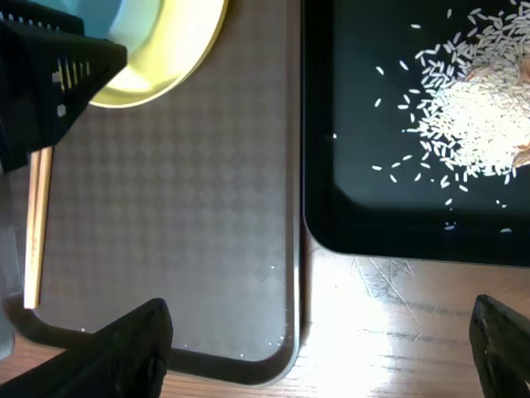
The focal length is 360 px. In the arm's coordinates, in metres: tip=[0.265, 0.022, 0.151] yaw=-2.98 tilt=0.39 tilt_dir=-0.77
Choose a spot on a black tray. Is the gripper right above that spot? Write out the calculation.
Black tray: pixel (374, 217)
Spot straight below the gripper: (370, 221)
Gap right in the image ≈ 0.002 m
Gap up in the image ≈ 0.003 m
Image right, in the arm's axes = (cos(yaw), sin(yaw)) = (cos(-2.98), sin(-2.98)) = (-0.987, -0.161)
Image up, in the arm's axes = (-sin(yaw), cos(yaw)) = (0.161, -0.987)
Move = gap right · image right + gap up · image up = 0.002 · (-0.987, -0.161) + 0.003 · (0.161, -0.987) = (-0.001, -0.003) m
New position = tip + move = (0.265, 0.022) + (-0.001, -0.003) = (0.264, 0.019) m
Distance to move = √((-0.001)² + (-0.003)²) = 0.003 m
Lined up (within 0.02 m)? 0.003 < 0.02, so yes
